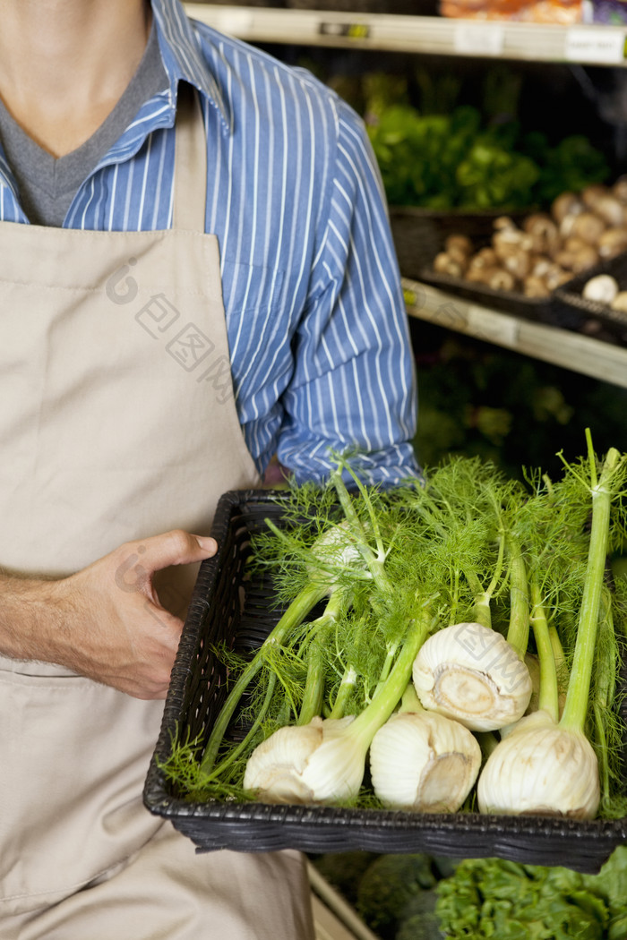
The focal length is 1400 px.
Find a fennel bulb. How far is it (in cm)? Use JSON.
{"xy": [328, 744], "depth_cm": 100.0}
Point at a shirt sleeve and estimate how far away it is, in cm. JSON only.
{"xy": [354, 337], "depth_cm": 134.0}
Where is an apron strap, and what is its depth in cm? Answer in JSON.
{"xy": [189, 163], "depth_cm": 124.7}
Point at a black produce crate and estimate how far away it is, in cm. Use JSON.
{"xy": [478, 229], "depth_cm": 201.1}
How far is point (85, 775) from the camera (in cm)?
122.8
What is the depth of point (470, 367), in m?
2.10
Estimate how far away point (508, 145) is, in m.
2.15
